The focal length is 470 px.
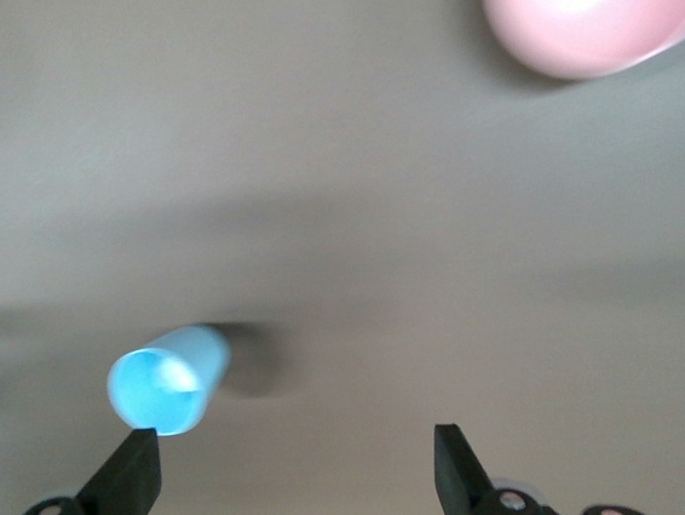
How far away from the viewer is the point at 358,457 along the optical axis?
0.455m

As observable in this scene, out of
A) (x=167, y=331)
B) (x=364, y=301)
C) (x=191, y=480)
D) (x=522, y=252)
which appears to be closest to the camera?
(x=522, y=252)

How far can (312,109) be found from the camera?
385 millimetres

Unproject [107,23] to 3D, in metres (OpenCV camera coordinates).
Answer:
(-0.201, -0.200, 0.392)

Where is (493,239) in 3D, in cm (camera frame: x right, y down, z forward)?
(12.4, -1.5, 38.8)

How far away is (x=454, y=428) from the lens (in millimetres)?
143

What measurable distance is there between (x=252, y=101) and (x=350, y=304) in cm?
19.4

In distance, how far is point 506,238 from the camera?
0.387 m

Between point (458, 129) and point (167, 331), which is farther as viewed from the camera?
point (167, 331)

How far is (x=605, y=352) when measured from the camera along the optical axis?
1.302 feet

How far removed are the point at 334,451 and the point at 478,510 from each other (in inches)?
14.96

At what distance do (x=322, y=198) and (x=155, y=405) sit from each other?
0.738 feet

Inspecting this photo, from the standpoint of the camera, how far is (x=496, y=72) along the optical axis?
358 millimetres

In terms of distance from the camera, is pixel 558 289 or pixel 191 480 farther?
pixel 191 480

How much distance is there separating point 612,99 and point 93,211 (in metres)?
0.450

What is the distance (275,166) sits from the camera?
0.400m

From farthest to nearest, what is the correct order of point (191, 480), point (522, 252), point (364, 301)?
point (191, 480)
point (364, 301)
point (522, 252)

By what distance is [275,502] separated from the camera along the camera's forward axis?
48.2cm

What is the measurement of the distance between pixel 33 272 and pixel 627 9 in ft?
1.827

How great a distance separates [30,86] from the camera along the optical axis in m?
0.415

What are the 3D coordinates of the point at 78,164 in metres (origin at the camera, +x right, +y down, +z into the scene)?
(-0.246, -0.087, 0.426)

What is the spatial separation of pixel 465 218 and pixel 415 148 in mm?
70
